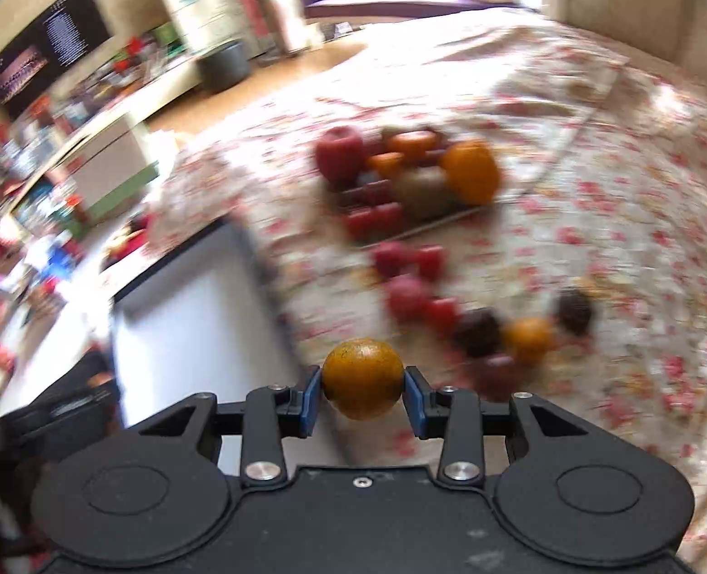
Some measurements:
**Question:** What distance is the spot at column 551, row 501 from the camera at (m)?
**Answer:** 0.042 m.

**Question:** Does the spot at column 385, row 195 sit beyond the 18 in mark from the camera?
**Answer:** Nope.

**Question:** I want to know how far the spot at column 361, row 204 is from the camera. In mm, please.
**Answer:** 349 mm.

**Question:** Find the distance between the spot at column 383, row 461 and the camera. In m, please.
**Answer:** 0.249 m.

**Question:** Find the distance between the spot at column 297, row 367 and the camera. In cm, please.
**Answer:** 30.7 cm.

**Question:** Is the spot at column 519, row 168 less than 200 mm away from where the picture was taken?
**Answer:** Nope.

